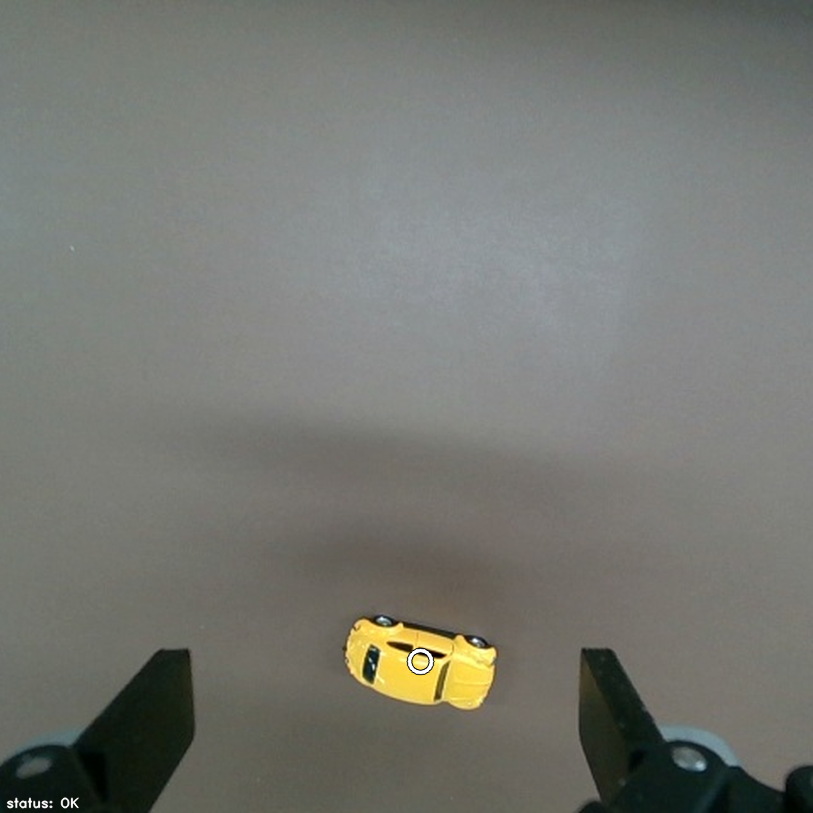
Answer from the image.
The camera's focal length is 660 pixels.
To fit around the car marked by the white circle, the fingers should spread 1.9 inches.
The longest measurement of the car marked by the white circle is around 4.1 inches.
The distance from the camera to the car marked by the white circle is 17.3 inches.
